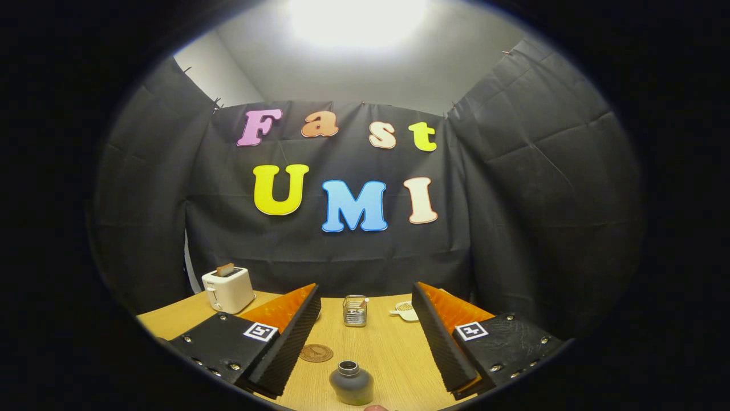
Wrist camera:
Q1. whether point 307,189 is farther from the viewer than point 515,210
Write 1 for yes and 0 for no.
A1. 1

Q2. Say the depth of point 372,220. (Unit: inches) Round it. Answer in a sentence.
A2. By my estimate, point 372,220 is 36 inches from the camera.

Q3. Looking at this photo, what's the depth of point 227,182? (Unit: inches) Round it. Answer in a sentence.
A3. The estimated depth of point 227,182 from the camera is 33 inches.

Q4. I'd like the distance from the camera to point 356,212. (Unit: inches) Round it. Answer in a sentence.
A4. The distance from the camera to point 356,212 is 36 inches.

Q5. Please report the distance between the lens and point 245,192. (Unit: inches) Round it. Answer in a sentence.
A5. The estimated depth of point 245,192 from the camera is 34 inches.

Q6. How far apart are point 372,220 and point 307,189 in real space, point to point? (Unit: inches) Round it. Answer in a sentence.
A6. A string stretched from point 372,220 to point 307,189 would measure 15 inches.

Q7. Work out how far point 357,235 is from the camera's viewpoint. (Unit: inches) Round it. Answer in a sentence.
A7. The estimated depth of point 357,235 from the camera is 35 inches.

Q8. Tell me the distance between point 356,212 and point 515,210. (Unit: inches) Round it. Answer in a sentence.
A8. distance from point 356,212 to point 515,210 is roughly 30 inches

